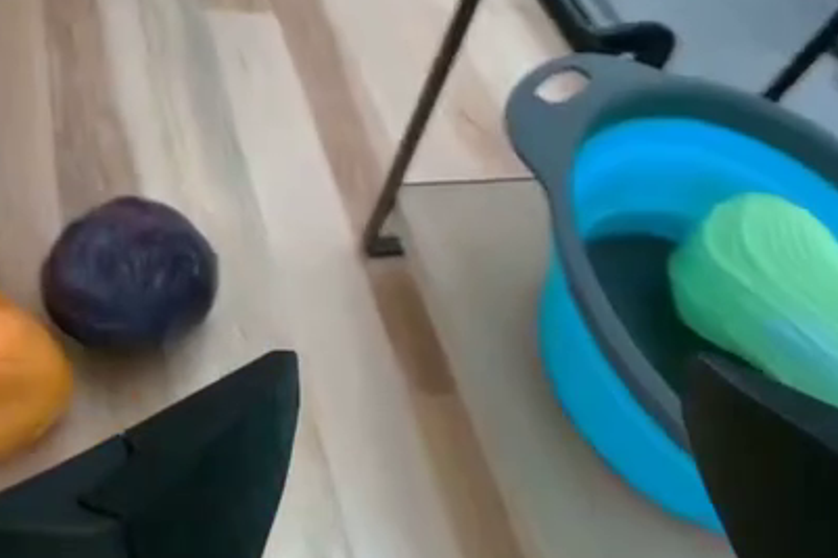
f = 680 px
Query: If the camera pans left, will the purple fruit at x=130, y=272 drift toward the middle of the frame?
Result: yes
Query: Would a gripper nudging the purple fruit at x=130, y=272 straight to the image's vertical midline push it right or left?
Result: right
